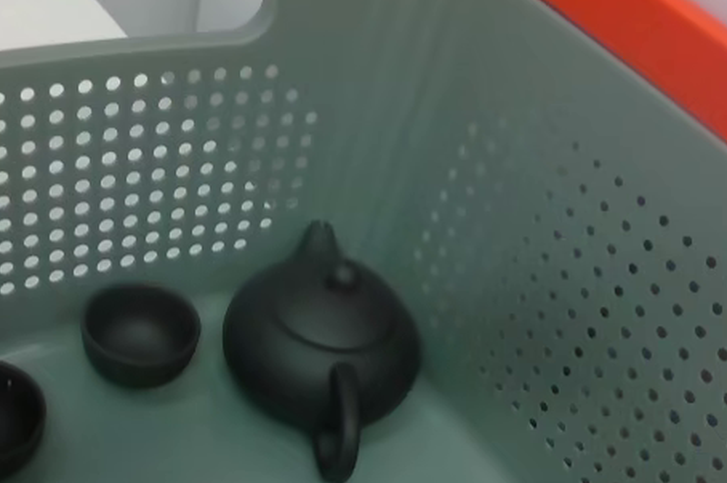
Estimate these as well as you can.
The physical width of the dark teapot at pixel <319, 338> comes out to 8 centimetres.
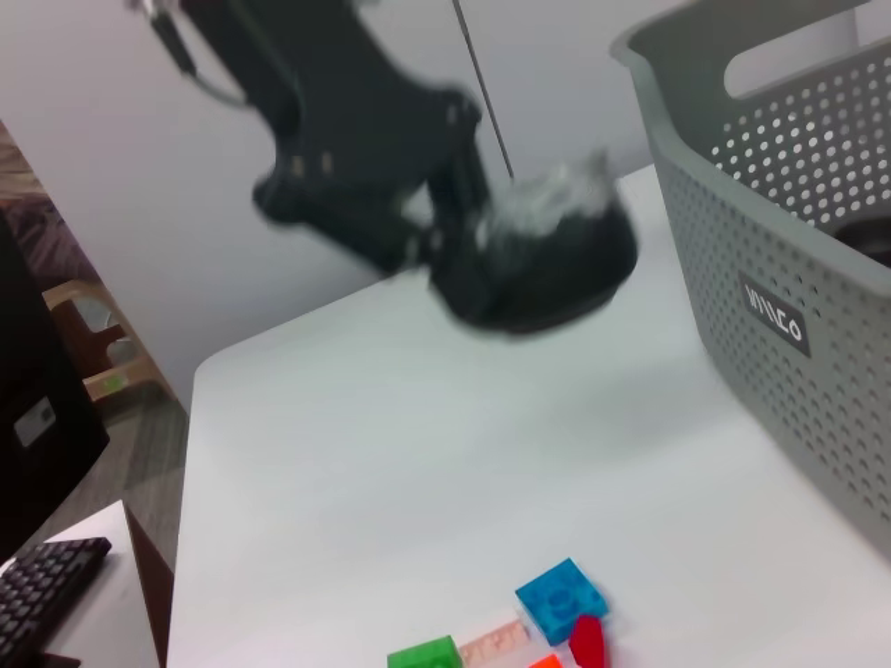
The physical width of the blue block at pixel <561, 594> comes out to 3 centimetres.
